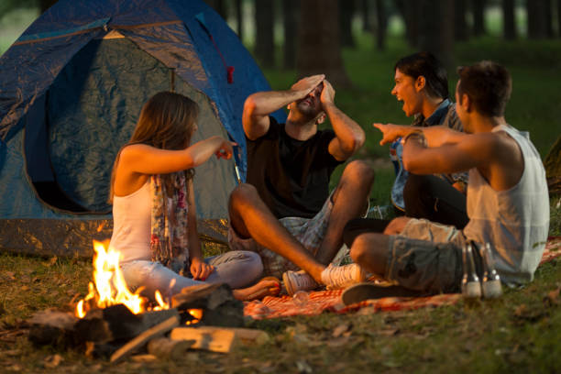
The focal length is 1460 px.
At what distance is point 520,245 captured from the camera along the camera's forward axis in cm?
725

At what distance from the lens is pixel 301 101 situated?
960 cm

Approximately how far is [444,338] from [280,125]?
365cm

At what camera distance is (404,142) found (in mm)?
7687

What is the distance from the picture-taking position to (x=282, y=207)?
9.60 metres

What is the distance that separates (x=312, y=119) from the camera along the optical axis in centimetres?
973

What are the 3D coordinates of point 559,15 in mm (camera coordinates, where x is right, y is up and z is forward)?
(11354, 6991, 59500)

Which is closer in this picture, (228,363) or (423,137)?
(228,363)

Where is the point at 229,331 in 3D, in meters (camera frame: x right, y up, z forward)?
(-0.23, -0.67, 6.75)

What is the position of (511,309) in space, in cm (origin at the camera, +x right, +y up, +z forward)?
(110, -58, 697)

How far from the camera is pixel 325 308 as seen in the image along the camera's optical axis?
7816 millimetres

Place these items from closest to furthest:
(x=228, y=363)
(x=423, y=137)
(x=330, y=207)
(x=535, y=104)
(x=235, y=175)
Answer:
(x=228, y=363)
(x=423, y=137)
(x=330, y=207)
(x=235, y=175)
(x=535, y=104)

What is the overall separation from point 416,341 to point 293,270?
2.84m

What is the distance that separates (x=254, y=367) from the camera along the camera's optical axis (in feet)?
20.5

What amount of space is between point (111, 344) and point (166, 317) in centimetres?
36

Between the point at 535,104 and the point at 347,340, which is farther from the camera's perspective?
the point at 535,104

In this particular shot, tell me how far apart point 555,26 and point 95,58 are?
61.6 meters

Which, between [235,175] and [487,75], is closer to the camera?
[487,75]

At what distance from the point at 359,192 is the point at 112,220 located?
3.24 metres

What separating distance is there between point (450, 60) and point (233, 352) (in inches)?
1170

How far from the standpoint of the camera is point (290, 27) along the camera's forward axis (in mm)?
44562

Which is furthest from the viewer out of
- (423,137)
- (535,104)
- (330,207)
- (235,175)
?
(535,104)

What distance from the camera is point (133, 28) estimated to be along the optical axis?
465 inches
